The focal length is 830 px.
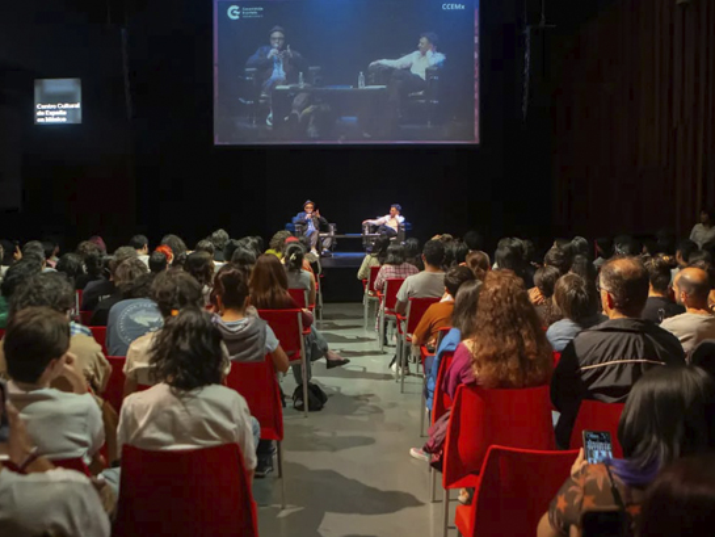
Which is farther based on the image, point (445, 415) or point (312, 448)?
point (312, 448)

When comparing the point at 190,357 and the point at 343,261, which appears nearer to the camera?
the point at 190,357

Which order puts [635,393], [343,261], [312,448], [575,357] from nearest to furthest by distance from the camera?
[635,393] < [575,357] < [312,448] < [343,261]

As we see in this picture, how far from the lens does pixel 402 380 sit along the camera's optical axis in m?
6.10

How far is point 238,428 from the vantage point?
2.57 meters

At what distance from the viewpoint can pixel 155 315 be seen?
13.3 ft

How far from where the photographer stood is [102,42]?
13.5 metres

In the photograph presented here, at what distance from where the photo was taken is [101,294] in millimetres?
5346

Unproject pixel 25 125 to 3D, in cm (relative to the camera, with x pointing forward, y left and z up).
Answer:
(1378, 561, 242)

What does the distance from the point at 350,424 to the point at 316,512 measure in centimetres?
151

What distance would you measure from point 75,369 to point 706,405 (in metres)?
1.84

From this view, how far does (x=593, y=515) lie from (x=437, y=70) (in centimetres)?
1182

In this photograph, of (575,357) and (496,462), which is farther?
(575,357)

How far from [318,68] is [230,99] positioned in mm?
1459

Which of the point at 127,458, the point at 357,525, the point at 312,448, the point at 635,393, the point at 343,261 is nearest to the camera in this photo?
the point at 635,393

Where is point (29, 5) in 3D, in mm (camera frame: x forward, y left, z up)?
(11768, 4740, 3794)

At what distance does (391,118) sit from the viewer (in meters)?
12.9

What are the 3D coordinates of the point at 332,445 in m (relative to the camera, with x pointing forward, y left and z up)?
(4.92, 0.15, -1.05)

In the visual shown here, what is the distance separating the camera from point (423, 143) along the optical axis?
13031 mm

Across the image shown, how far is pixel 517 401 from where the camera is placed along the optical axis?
300 cm

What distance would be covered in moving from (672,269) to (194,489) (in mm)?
5456

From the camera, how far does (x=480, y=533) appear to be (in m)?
2.29

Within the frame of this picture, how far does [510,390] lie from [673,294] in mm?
2546
